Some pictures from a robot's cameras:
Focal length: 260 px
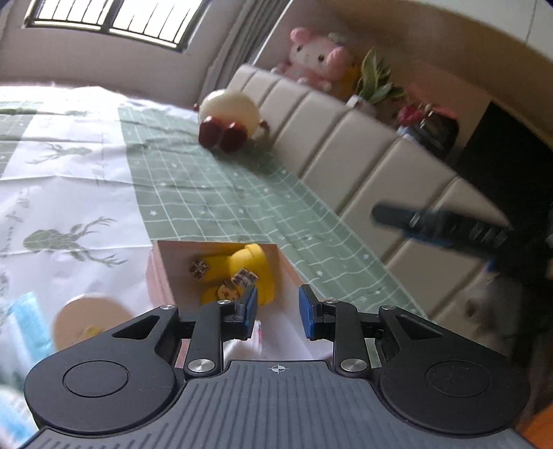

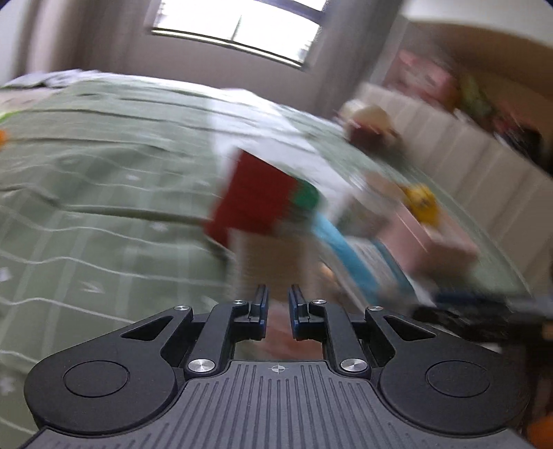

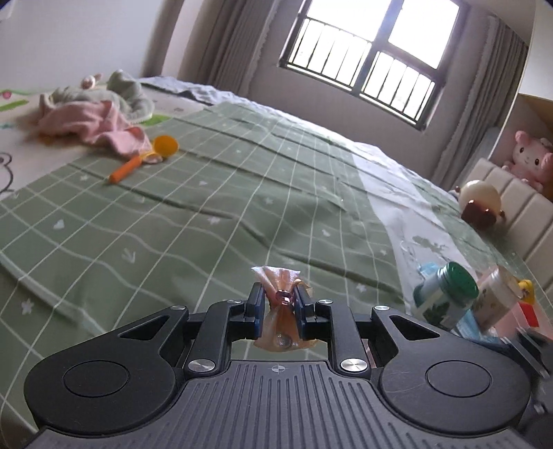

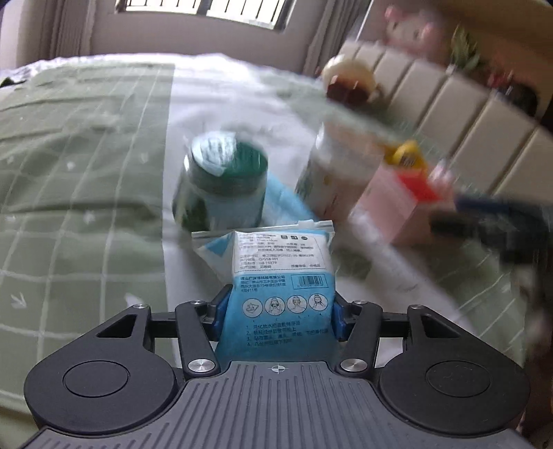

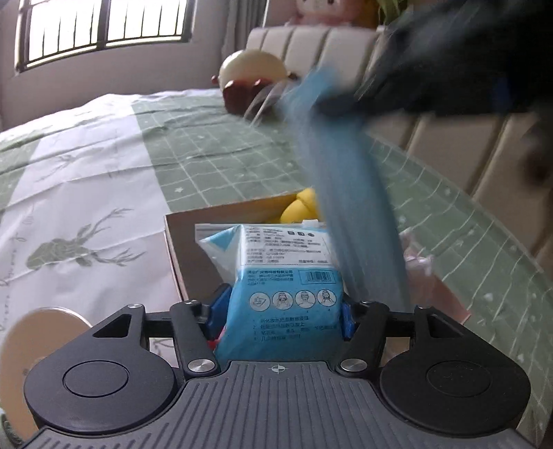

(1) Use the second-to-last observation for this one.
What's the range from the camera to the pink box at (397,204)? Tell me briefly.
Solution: 0.287 metres.
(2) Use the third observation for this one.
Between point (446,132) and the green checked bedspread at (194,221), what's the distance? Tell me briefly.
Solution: About 2.351 metres, straight-line.
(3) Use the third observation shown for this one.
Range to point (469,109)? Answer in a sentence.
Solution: The depth is 1.576 metres.
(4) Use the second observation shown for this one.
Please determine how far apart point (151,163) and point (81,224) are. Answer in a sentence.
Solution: That's roughly 0.165 metres.
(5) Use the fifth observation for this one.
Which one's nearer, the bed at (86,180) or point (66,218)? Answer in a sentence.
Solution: Point (66,218) is nearer the lens.
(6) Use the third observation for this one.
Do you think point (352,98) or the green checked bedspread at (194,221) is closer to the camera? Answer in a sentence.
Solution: The green checked bedspread at (194,221) is closer to the camera.
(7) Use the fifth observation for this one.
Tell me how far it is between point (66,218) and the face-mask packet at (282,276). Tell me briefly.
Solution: Around 0.320 metres, point to point.
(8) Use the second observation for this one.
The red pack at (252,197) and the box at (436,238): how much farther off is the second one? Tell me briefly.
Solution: 0.079 metres, approximately.
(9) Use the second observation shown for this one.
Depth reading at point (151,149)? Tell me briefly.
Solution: 0.366 metres.
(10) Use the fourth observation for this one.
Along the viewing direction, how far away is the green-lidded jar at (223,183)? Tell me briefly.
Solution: 0.185 metres from the camera.
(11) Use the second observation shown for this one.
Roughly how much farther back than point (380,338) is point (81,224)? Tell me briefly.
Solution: 0.124 metres.
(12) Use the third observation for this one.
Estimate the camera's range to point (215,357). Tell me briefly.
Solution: Looks like 0.064 metres.
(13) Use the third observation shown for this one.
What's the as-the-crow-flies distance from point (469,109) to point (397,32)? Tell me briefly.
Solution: 0.903 metres or so.
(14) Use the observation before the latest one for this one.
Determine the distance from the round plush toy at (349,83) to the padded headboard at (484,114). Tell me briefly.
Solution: 0.502 metres or so.
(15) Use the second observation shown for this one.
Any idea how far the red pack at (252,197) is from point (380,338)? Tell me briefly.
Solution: Close to 0.183 metres.
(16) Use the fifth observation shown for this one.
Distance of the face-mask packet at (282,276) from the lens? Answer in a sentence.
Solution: The camera is 0.112 metres from the face-mask packet at (282,276).
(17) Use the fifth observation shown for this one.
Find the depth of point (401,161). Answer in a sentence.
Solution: I'd estimate 0.527 metres.
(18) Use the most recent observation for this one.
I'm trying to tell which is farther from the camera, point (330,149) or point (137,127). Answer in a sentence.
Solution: Point (137,127) is further.
